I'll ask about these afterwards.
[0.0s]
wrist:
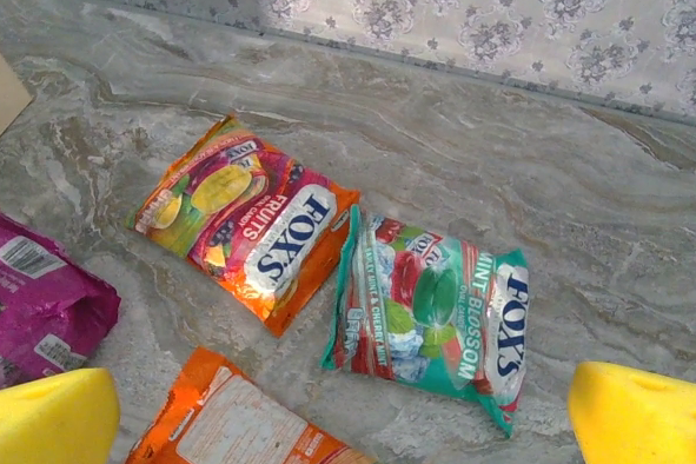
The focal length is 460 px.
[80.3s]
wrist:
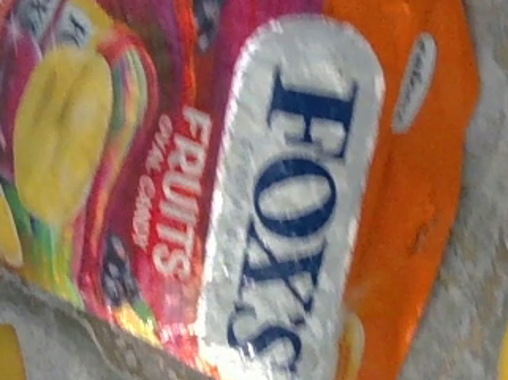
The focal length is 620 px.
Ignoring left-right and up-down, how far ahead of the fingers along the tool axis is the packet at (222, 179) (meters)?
0.058
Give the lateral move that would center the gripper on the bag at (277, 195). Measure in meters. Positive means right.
0.004
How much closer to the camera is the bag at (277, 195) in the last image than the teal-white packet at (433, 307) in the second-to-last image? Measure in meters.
0.169
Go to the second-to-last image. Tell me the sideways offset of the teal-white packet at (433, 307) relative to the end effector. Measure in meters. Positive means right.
0.064
